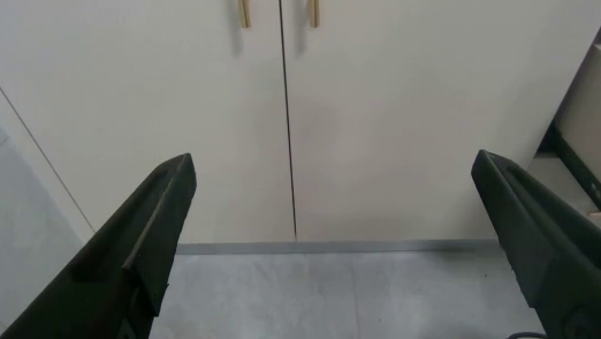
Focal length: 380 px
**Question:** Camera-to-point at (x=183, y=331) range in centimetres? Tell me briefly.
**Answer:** About 74.4 centimetres from the camera.

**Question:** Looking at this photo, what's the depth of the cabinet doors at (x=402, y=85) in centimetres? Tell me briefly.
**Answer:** It's 51.8 centimetres away.

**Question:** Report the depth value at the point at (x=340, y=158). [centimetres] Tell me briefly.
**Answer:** Close to 60.9 centimetres.

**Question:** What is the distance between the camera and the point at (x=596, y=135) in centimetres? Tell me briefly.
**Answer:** About 48.4 centimetres from the camera.

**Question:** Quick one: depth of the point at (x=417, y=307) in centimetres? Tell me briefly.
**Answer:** 76.4 centimetres, roughly.

